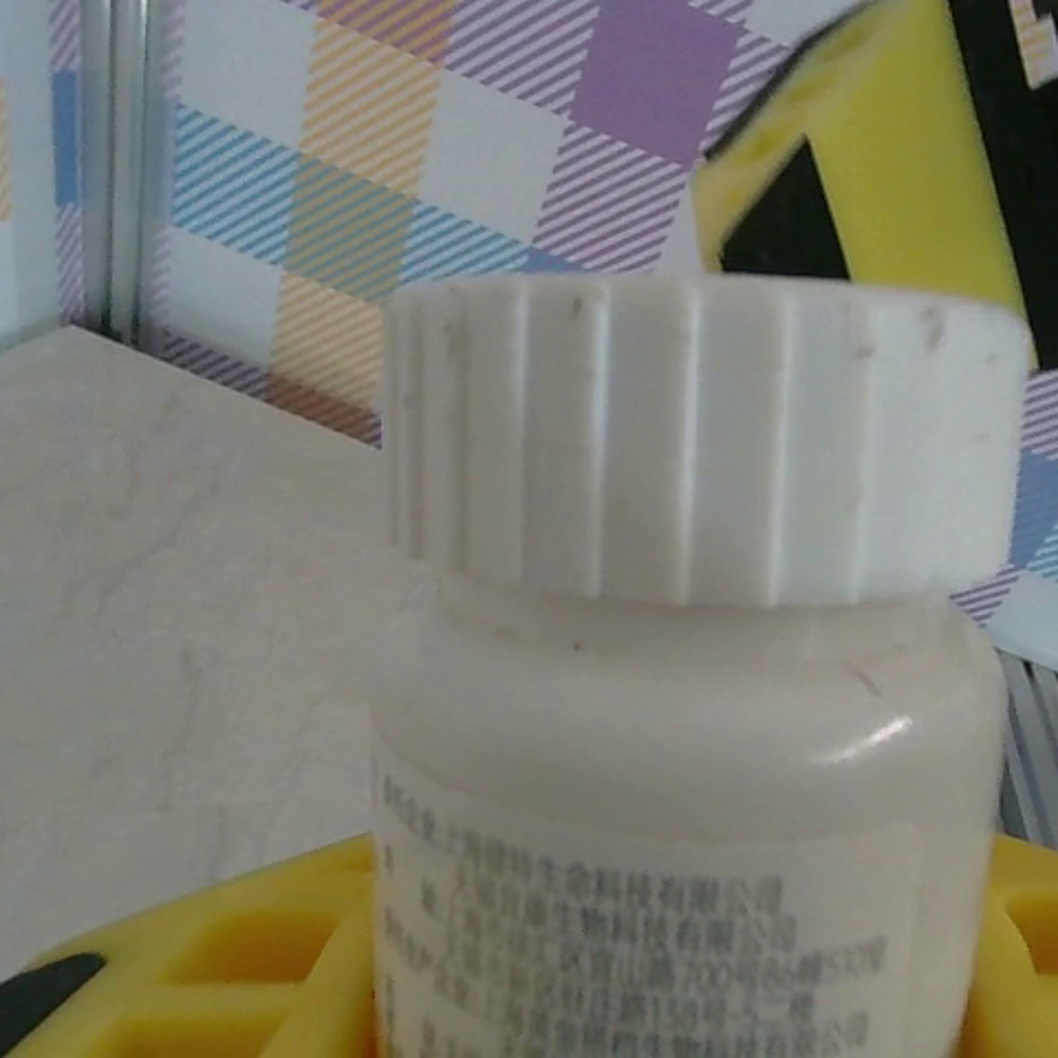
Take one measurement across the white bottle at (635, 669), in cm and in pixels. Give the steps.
Physical span: about 4.1 cm
Edge pixels: (383, 660), (1002, 684)
Span in the image = sqrt((1002 - 383)^2 + (684 - 660)^2) = 619 px
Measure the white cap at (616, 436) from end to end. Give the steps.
Physical span: about 4.0 cm
Edge pixels: (383, 428), (1018, 451)
Span in the image = sqrt((1018 - 383)^2 + (451 - 428)^2) = 635 px
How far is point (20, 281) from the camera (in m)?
0.583
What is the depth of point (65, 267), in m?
0.619
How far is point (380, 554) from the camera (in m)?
0.542
